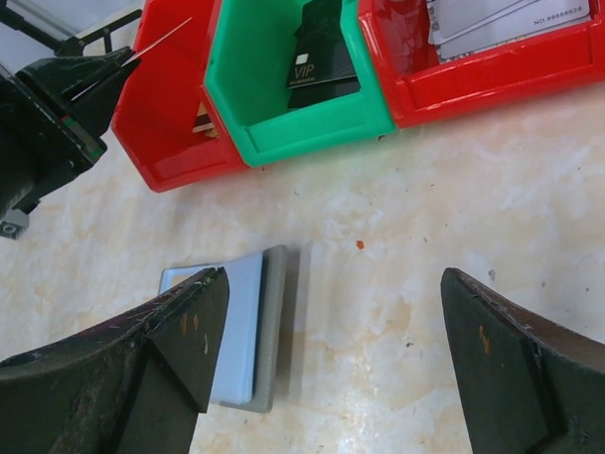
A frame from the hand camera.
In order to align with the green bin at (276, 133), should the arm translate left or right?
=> Horizontally, the green bin at (276, 133) is offset from the gripper to the left.
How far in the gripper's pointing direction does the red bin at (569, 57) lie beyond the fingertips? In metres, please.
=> In the gripper's forward direction, the gap from the tips to the red bin at (569, 57) measures 0.111 m.
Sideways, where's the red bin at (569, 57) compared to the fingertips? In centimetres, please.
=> Lining my fingers up with the red bin at (569, 57) takes a sideways move of 11.4 cm to the right.
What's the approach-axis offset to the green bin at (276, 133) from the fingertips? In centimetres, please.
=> The forward offset of the green bin at (276, 133) from the gripper's fingertips along the tool axis is 15.5 cm.
